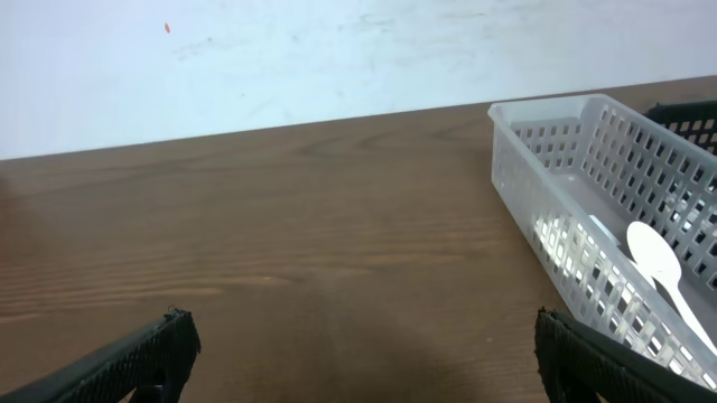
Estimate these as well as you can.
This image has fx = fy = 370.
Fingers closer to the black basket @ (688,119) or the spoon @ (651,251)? spoon
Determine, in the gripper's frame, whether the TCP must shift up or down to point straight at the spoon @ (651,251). down
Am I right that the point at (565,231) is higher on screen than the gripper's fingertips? yes
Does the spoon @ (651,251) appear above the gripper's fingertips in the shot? yes
